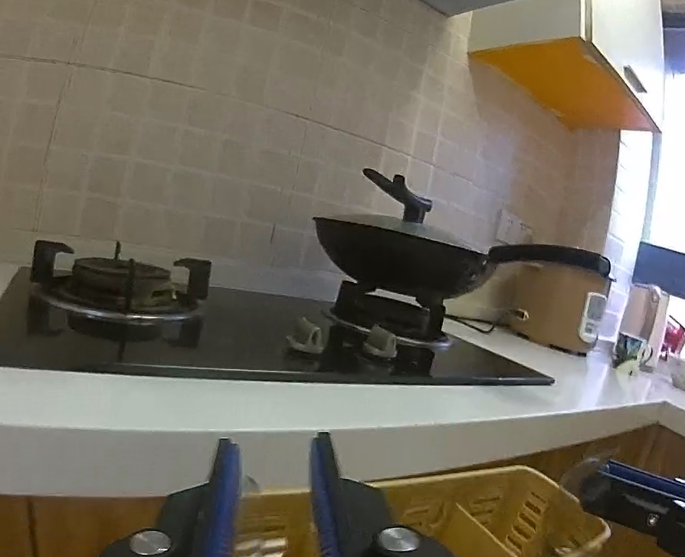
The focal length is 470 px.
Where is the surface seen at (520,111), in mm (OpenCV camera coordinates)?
(534, -499, 1267)

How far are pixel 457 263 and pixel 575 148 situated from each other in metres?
1.07

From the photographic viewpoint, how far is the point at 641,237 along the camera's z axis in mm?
1444

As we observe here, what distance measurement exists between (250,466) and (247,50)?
2.604 feet

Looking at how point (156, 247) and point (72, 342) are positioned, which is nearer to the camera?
point (72, 342)

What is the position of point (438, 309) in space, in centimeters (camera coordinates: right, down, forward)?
(15.9, 4.9, 76.7)

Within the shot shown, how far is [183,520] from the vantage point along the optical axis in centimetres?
7.7

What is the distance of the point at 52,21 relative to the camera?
2.047 feet

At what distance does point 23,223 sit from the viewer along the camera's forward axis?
670 millimetres

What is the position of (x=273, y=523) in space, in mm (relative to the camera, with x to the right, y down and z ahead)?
(-26, 97, 167)

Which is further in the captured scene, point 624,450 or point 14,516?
point 624,450

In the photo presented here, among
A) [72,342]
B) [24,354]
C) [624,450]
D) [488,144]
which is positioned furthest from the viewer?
[488,144]

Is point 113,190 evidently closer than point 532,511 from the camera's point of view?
No

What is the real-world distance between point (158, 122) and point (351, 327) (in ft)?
1.63

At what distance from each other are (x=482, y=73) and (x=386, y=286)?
79.8cm

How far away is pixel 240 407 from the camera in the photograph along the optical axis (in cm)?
32.3

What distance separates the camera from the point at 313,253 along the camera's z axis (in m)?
0.99

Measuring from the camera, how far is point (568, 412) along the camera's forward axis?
526 millimetres

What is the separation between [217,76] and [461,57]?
65.5 centimetres

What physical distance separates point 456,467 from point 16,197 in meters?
0.78

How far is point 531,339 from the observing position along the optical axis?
1.14 meters

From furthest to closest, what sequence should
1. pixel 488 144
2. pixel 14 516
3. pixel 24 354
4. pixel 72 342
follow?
pixel 488 144 → pixel 72 342 → pixel 24 354 → pixel 14 516

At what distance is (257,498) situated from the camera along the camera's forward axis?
16.3 centimetres
